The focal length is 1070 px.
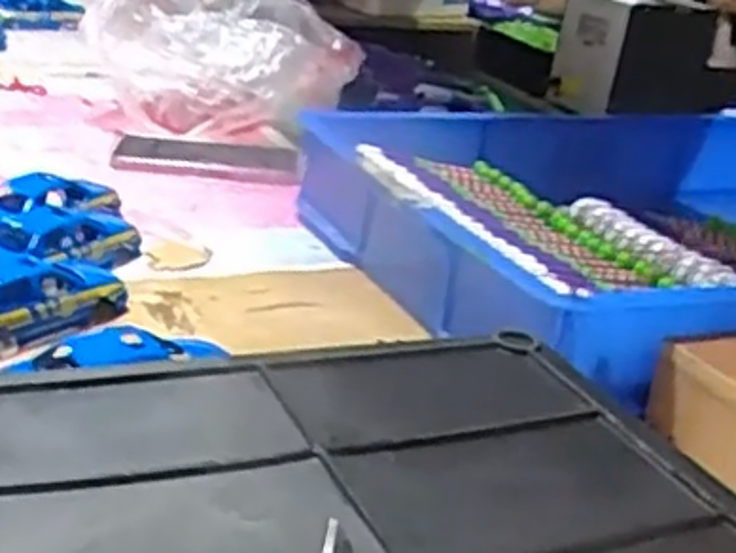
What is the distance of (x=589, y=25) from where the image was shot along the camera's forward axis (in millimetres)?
1344

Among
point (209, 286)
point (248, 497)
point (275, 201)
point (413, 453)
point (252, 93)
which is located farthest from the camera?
point (252, 93)

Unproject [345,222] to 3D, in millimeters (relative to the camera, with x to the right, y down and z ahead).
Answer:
(-17, -39, 777)

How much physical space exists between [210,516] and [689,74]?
1.230m

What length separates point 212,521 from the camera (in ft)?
1.090

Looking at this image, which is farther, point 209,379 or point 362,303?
point 362,303

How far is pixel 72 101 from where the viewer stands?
43.36 inches

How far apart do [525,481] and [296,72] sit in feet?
2.329

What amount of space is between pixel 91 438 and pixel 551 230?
50.1 centimetres

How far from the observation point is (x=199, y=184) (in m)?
0.900

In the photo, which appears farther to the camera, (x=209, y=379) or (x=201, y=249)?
(x=201, y=249)

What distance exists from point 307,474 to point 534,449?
91mm

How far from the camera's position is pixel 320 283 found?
74.6 cm

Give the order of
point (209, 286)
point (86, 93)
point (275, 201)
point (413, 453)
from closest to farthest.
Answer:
1. point (413, 453)
2. point (209, 286)
3. point (275, 201)
4. point (86, 93)

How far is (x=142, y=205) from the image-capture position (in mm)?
822

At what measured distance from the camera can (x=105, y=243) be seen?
2.325 feet

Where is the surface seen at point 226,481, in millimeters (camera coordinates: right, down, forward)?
(-47, 68, 350)

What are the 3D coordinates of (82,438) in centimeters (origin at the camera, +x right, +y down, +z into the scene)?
(-9.7, 5.5, 35.7)

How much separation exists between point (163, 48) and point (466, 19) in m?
0.637

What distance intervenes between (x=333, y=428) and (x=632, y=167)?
67.9 centimetres

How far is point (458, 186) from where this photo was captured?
842 mm

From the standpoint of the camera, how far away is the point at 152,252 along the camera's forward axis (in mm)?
758
